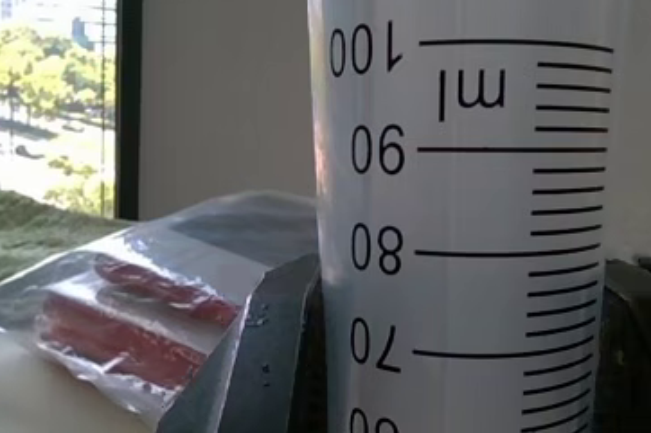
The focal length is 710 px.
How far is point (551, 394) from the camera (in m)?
0.074
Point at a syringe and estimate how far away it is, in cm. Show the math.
Position in the image: (463, 345)
Edges: (319, 235), (603, 235)
Apparent span = 603 - 319 = 284 px
True span ~ 3.0 cm
Depth = focal length * true span / apparent span = 710 * 3.0 / 284 = 7.5 cm
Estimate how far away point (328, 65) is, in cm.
7.3
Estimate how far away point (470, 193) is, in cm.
6.8
